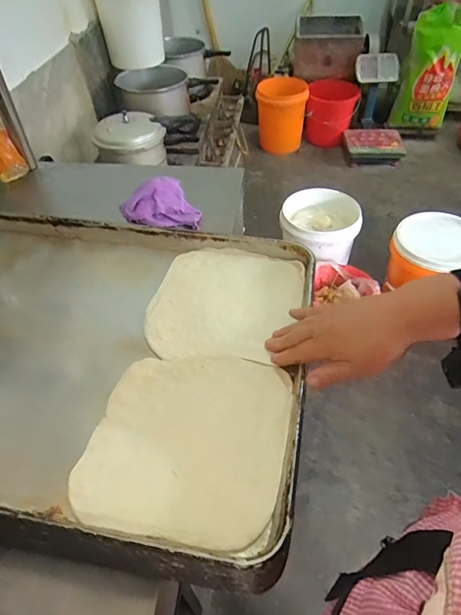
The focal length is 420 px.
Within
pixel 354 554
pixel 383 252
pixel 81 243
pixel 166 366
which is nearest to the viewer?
pixel 166 366

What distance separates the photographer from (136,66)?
2.024 meters

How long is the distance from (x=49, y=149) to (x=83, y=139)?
17.5 centimetres

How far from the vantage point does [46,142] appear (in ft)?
5.289

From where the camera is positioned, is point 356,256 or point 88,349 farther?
point 356,256

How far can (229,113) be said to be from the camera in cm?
243.4

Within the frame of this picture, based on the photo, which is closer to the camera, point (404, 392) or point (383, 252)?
point (404, 392)

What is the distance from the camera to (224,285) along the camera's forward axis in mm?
566

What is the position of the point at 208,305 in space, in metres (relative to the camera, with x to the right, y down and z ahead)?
(-0.028, -0.003, 0.541)

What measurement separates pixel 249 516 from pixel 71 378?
0.250 meters

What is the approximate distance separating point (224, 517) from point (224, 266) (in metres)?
0.333

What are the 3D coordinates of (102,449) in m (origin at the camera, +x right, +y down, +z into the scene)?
(-0.126, 0.140, 0.412)

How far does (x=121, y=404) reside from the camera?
447mm

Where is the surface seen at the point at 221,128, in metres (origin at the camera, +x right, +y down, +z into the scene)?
(-0.050, -0.968, 2.263)

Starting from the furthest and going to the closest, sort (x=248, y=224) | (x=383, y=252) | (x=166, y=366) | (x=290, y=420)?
(x=248, y=224) > (x=383, y=252) > (x=166, y=366) > (x=290, y=420)

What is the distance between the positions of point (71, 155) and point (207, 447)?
1.657 m

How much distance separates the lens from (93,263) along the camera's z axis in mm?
609

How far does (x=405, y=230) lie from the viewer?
4.957 feet

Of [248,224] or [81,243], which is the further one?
[248,224]

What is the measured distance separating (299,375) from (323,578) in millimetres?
917

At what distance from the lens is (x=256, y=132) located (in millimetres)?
2720

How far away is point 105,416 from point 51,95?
1558 mm

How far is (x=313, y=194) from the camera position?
1.727 m
